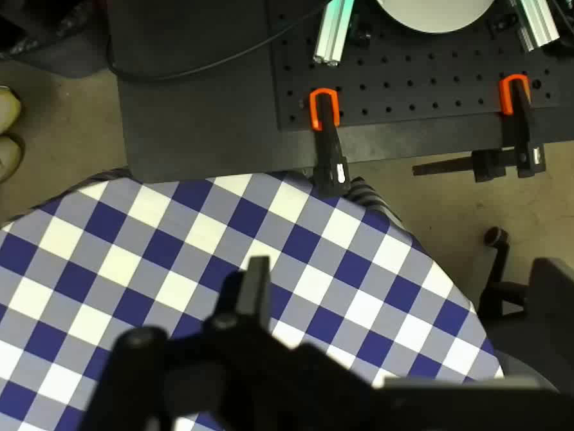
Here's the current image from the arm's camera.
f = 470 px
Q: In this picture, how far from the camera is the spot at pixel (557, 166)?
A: Somewhere near 141.4cm.
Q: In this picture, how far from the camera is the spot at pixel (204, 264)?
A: Somewhere near 67.0cm.
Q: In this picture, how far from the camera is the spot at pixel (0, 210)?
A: Somewhere near 129.3cm.
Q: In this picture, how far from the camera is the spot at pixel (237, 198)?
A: Somewhere near 66.9cm.
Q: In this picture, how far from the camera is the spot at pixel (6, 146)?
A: Somewhere near 123.7cm.
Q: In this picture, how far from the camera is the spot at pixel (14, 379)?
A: Somewhere near 66.2cm.
